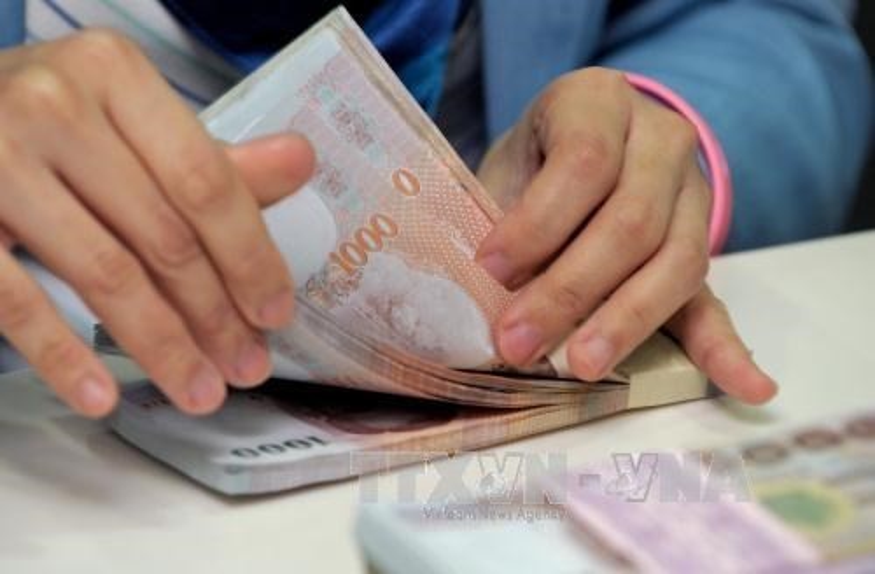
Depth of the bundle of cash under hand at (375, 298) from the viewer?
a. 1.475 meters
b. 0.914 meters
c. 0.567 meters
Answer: c. 0.567 meters
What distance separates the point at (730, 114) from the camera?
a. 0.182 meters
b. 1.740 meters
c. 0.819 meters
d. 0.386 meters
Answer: c. 0.819 meters
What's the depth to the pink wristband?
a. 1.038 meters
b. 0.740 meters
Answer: b. 0.740 meters
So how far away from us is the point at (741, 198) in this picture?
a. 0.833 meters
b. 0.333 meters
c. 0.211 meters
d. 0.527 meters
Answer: a. 0.833 meters
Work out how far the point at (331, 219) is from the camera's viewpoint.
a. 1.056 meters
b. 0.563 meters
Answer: b. 0.563 meters
